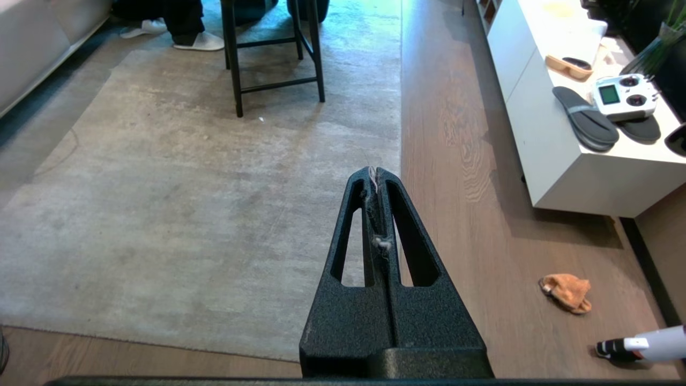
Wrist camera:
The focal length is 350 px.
the spot at (371, 22) ↔ the spot at (301, 210) distance (m): 1.5
the spot at (86, 275) camera depth (m): 1.1
lens-to-spot at (301, 210) distance (m): 1.3
which nearer the spot at (371, 22) vs the spot at (258, 280): spot at (258, 280)
measured depth of the spot at (491, 125) (m): 1.7
d(the spot at (258, 280), the spot at (491, 125)) (m): 1.3
the spot at (481, 130) z distance from camera (m): 1.7
